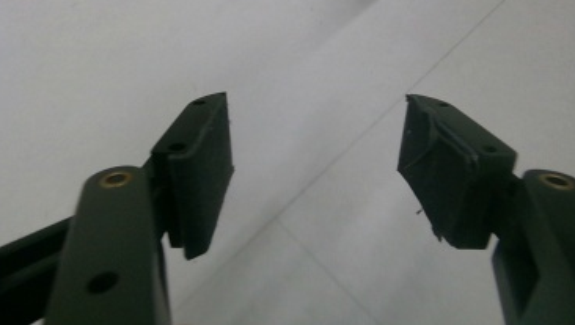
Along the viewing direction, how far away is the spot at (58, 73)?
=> 0.178 metres.
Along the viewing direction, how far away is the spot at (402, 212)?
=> 0.150 metres.
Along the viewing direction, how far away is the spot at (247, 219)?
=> 0.148 metres.
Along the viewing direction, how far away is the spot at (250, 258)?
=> 0.142 metres.
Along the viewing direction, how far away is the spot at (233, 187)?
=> 0.154 metres.
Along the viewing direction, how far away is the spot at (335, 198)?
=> 0.152 metres.
